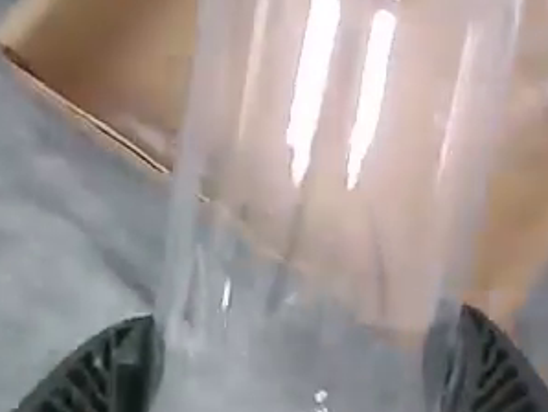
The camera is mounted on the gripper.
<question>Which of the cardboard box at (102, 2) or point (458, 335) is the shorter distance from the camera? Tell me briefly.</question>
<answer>Point (458, 335), by the look of it.</answer>
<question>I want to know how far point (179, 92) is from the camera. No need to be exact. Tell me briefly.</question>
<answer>Looks like 28 centimeters.</answer>
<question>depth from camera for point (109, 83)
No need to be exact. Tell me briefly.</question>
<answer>It's roughly 28 centimeters from the lens.</answer>
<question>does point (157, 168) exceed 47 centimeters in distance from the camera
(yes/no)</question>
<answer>no</answer>
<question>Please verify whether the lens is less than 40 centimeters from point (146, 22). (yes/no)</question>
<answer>yes</answer>
